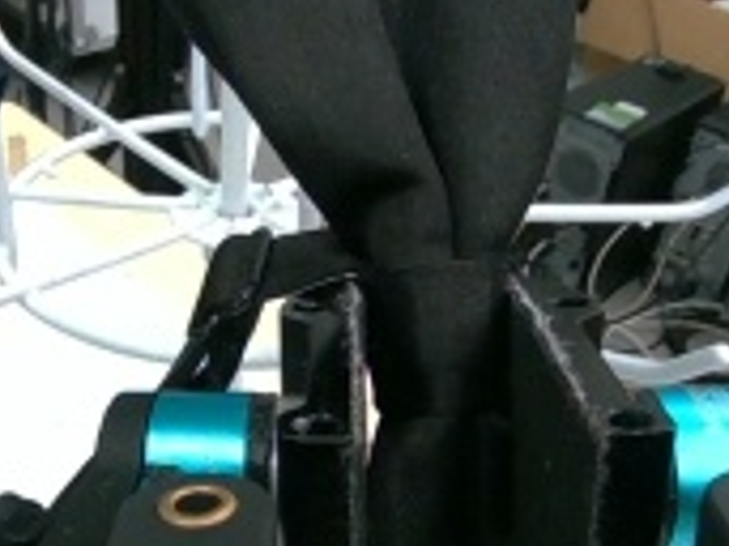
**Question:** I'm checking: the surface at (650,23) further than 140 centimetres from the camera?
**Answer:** Yes

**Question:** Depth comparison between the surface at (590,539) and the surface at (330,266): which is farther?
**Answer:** The surface at (330,266)

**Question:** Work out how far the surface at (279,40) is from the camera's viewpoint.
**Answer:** 10.4 centimetres

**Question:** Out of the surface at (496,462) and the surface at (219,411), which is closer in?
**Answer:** The surface at (219,411)

